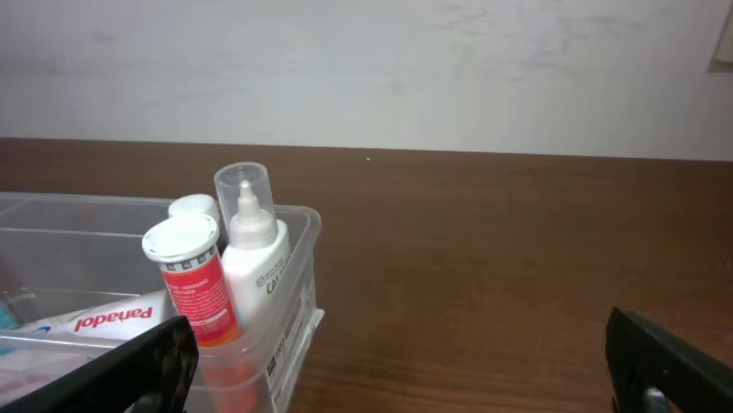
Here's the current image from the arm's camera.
How far is the fingertip position from the white cap seen at (251, 224), in m?
0.163 metres.
How far off is the printed label seen at (198, 286) from whoever took this picture, in m?
0.197 metres.
Tell me the sideways offset of the white bottle seen at (255, 259) relative to the end effector. Use m.
0.078 metres to the left.
What side-to-side motion aligns the claw with the printed label seen at (198, 286), in m?
0.094 metres to the left.
What is the distance between the camera and the white bottle seen at (255, 259), in m?
0.236 metres.
